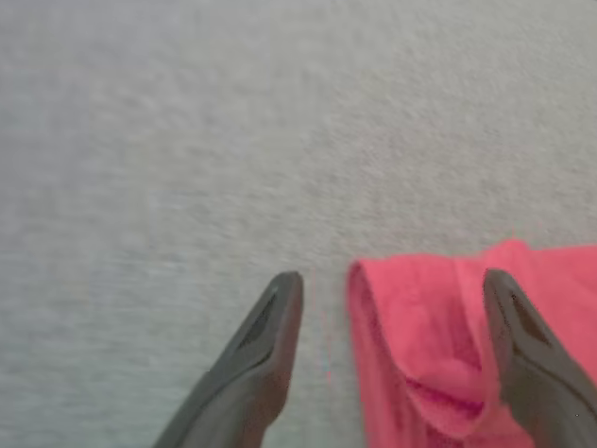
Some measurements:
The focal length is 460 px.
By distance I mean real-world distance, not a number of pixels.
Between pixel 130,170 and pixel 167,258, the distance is 3.0 centimeters.
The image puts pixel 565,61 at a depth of 23.9 centimeters.
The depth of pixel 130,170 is 14.7 centimeters.
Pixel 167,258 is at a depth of 13.5 centimeters.
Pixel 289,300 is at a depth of 9.6 centimeters.
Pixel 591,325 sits 12.3 centimeters from the camera.
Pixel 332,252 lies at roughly 14.5 centimeters from the camera.
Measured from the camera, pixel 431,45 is 21.5 centimeters away.
